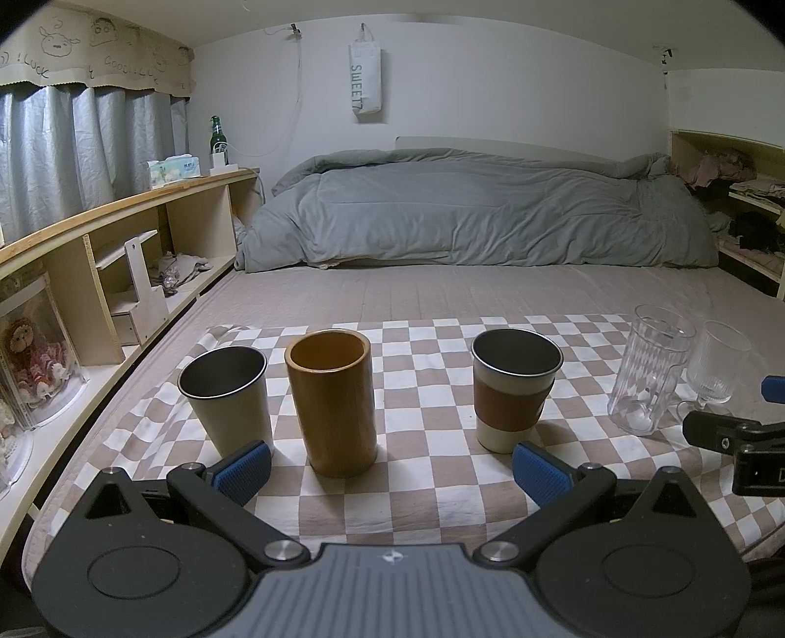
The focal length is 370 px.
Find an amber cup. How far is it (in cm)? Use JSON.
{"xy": [331, 403], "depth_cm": 27.7}
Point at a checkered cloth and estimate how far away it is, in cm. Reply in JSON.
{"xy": [422, 496], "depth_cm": 30.1}
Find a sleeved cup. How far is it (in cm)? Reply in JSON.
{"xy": [514, 395], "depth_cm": 29.2}
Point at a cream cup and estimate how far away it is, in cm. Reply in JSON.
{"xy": [227, 399], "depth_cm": 26.8}
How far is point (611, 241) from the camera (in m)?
1.078
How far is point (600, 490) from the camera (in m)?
0.077
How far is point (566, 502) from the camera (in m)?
0.074
